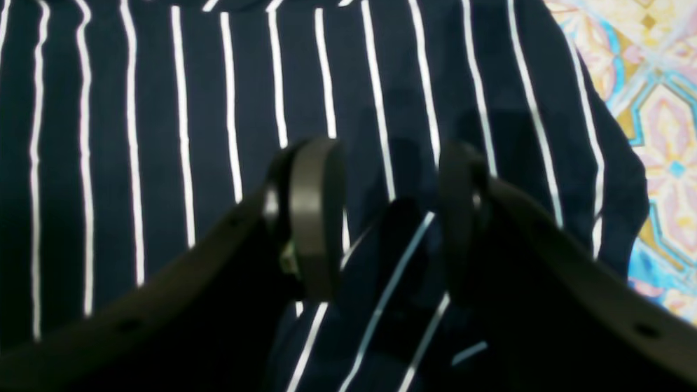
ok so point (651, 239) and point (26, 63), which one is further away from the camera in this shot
That would be point (26, 63).
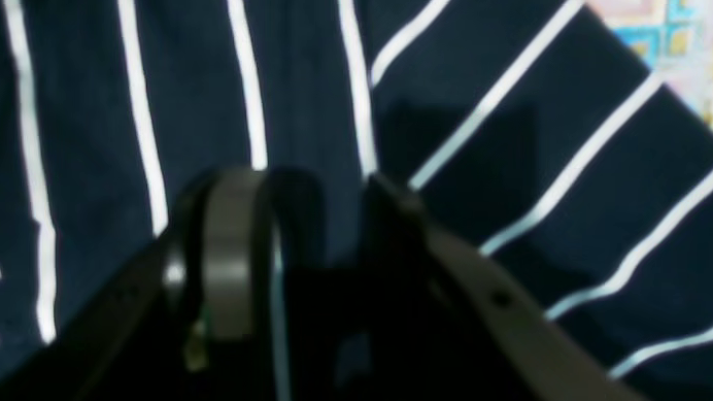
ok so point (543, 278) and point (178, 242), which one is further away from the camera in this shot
That would be point (543, 278).
